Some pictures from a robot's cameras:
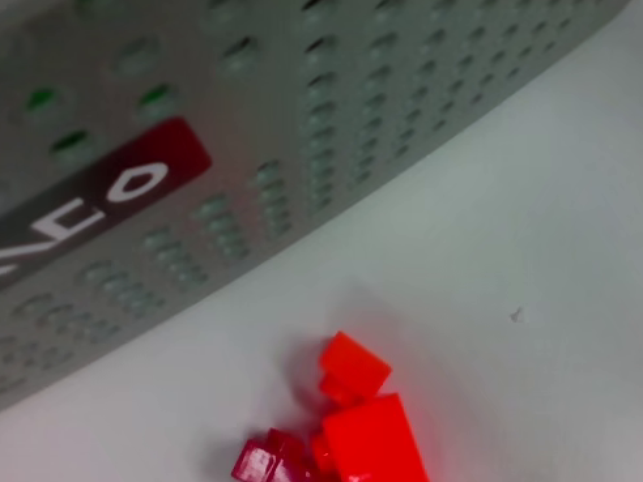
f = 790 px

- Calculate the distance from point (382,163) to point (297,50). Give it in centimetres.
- Around 7.7 centimeters.
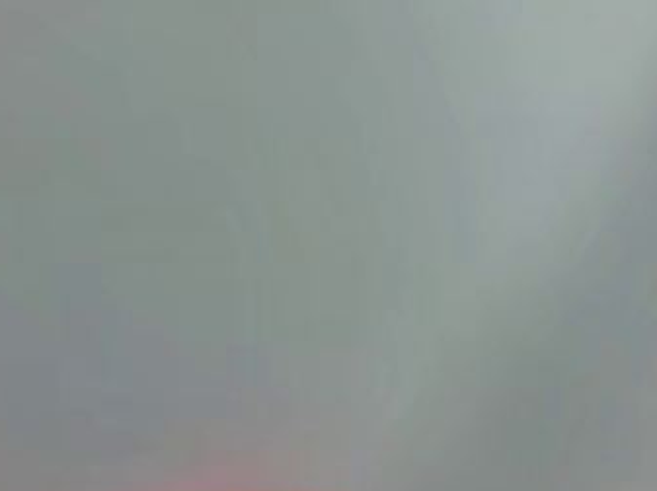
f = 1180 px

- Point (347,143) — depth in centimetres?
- The camera is 41.9 centimeters from point (347,143).
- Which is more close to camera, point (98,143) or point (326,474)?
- Closer: point (98,143)
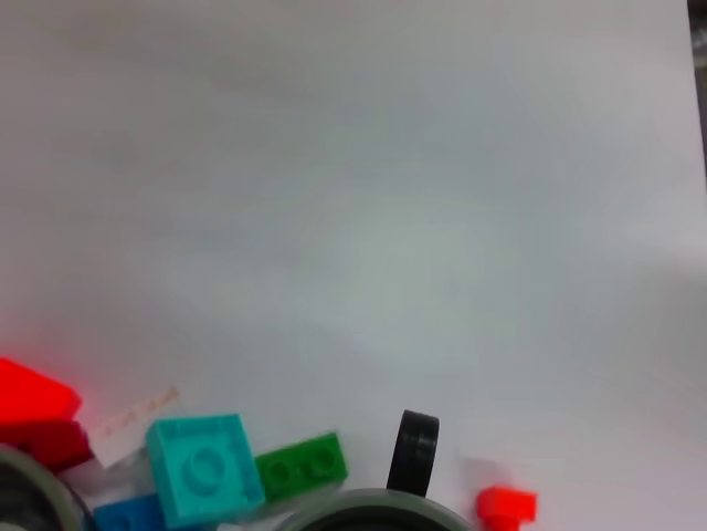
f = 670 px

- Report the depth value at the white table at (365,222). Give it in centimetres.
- Roughly 28.2 centimeters.
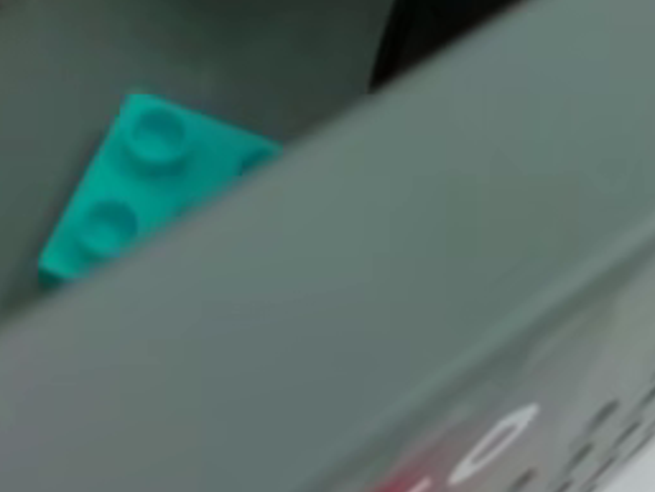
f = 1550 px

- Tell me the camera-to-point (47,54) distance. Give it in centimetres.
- Approximately 23.7 centimeters.
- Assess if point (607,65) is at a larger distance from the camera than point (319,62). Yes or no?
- no
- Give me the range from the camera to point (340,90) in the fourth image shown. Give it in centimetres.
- 23.8 centimeters from the camera.
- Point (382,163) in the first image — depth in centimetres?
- I'd estimate 17.0 centimeters.
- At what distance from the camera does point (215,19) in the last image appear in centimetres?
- Somewhere near 24.3 centimeters.
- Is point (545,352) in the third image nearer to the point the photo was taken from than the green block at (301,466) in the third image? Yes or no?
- no
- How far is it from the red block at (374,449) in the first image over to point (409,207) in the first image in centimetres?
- About 6.3 centimeters.
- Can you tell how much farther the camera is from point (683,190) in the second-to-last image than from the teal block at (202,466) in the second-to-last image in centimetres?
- My estimate is 9.6 centimeters.
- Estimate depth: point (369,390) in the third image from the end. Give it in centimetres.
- I'd estimate 47.3 centimeters.
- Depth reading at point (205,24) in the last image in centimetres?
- Close to 24.2 centimeters.
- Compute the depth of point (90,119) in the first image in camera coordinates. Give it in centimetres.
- The depth is 8.1 centimeters.
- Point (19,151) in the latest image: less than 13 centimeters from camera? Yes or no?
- no
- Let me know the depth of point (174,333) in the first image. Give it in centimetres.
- Approximately 20.0 centimeters.
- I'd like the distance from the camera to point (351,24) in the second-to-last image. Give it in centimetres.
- Depth: 32.5 centimeters.
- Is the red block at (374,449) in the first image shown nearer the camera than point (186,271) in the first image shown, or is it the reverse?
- Point (186,271) in the first image shown is closest.
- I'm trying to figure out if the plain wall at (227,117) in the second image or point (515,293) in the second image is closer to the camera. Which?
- The plain wall at (227,117) in the second image is nearer the lens.
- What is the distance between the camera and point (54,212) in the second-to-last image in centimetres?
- Approximately 26.2 centimeters.
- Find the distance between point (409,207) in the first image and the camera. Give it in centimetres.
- About 20.7 centimeters from the camera.
